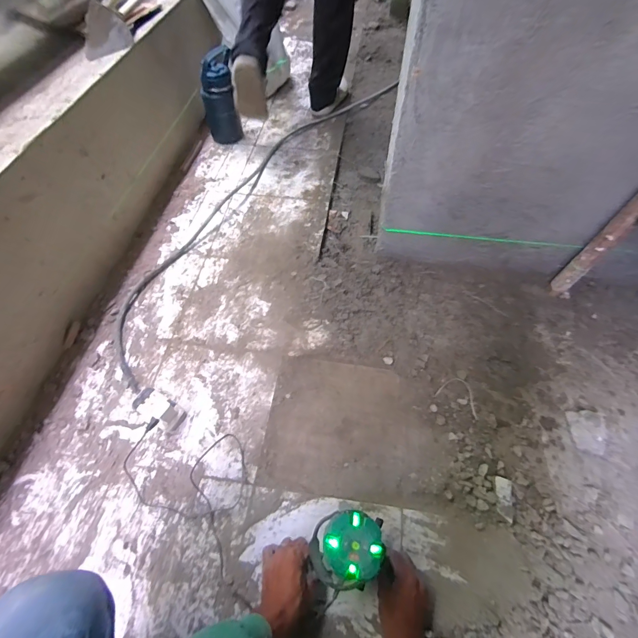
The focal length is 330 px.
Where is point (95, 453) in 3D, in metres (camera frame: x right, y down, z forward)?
(-0.503, 0.303, 0.749)

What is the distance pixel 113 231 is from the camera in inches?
39.52

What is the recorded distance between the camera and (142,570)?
2.102 feet

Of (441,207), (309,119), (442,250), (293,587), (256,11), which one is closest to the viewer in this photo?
(293,587)

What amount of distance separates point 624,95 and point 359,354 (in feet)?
2.348

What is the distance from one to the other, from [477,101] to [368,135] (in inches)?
36.65

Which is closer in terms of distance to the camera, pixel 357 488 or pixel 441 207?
pixel 357 488

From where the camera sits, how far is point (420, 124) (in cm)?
68.3

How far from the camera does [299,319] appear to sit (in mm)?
900

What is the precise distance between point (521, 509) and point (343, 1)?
1698mm

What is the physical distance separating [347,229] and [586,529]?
0.958 m

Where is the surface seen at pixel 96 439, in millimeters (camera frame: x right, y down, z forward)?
(-510, 277, 763)

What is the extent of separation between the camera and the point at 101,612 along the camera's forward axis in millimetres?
381

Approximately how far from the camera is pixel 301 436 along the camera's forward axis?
754mm

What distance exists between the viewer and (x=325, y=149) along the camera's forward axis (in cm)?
137.6

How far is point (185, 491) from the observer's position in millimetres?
700

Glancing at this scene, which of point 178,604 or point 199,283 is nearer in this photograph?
point 178,604

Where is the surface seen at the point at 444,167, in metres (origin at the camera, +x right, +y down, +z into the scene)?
(0.285, -0.344, 0.756)

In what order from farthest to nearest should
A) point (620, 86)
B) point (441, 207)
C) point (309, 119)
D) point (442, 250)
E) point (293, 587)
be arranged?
point (309, 119) > point (442, 250) > point (441, 207) > point (620, 86) > point (293, 587)

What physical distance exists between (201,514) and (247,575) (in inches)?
5.72

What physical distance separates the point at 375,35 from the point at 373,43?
13.4cm

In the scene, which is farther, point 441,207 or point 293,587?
point 441,207

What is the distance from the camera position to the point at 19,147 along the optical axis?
723 mm
